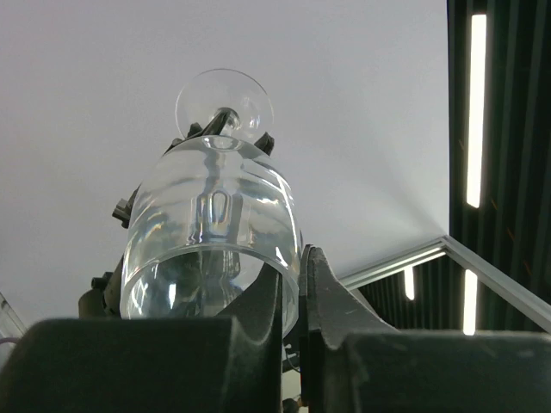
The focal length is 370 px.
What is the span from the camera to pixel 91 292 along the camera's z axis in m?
0.356

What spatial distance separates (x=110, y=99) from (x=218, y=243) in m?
0.580

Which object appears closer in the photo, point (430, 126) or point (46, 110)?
point (46, 110)

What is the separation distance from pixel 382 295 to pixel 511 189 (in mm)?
2185

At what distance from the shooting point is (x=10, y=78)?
1.881 feet

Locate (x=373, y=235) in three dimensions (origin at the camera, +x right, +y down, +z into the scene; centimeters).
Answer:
(22.5, 6.6, 84.2)

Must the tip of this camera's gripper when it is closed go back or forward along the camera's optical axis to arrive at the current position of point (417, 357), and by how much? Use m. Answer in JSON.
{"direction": "back", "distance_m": 0.118}

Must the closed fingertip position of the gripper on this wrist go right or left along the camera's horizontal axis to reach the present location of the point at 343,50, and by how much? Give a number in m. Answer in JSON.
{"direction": "right", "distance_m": 0.113}

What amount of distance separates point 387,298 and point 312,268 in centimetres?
406.9

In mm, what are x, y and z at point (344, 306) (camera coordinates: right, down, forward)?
(16, 23, 86)

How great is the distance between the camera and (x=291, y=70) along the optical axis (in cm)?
65.7

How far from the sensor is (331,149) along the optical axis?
73.4 cm

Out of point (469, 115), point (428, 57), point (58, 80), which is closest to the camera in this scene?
point (58, 80)

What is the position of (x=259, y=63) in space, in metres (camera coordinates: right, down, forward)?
(-0.026, -0.246, 0.641)

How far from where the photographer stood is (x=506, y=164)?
196.2 cm

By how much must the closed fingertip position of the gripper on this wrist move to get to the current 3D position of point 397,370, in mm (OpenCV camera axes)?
(1, -5, -118)

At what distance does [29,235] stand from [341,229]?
59.1 centimetres

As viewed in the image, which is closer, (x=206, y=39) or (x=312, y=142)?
(x=206, y=39)

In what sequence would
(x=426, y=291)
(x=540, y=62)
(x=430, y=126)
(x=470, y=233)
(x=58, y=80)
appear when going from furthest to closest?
(x=426, y=291)
(x=470, y=233)
(x=540, y=62)
(x=430, y=126)
(x=58, y=80)

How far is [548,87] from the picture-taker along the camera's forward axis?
1.624m

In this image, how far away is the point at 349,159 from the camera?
2.467ft

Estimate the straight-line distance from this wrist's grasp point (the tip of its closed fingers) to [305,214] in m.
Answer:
0.633

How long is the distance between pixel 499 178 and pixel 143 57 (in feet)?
6.829

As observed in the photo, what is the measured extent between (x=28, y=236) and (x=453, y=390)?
0.780m

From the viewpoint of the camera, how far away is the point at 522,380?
2.9cm

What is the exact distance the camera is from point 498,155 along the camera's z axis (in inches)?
79.77

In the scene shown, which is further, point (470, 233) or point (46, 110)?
point (470, 233)
